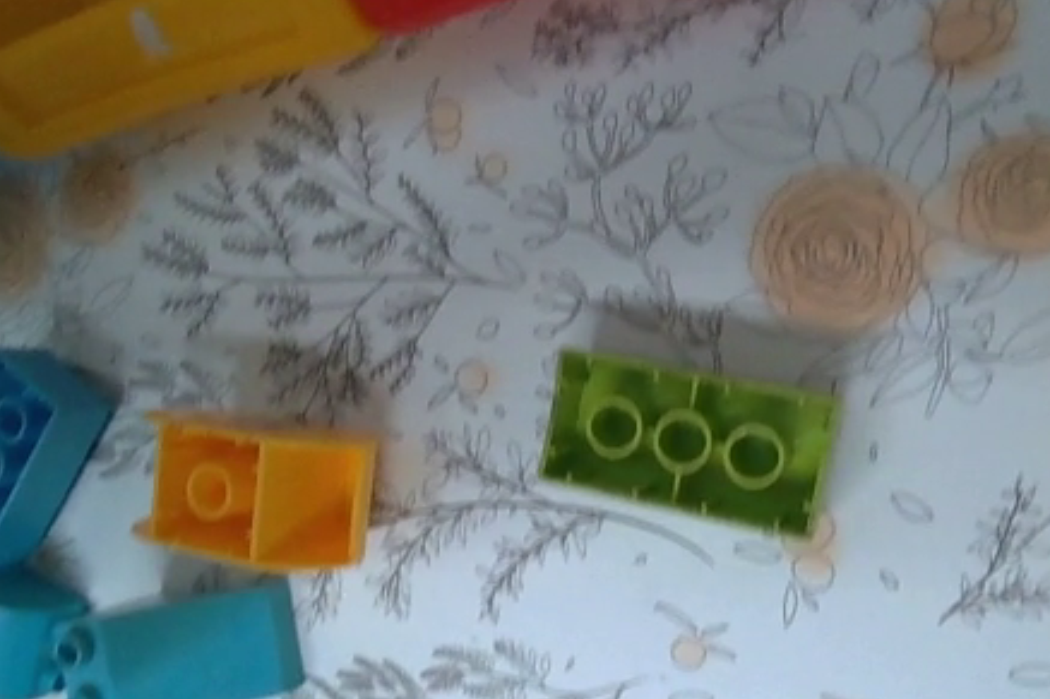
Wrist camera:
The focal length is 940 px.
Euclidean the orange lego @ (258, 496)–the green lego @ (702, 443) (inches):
4.1
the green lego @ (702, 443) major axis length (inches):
2.5
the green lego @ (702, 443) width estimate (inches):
1.2
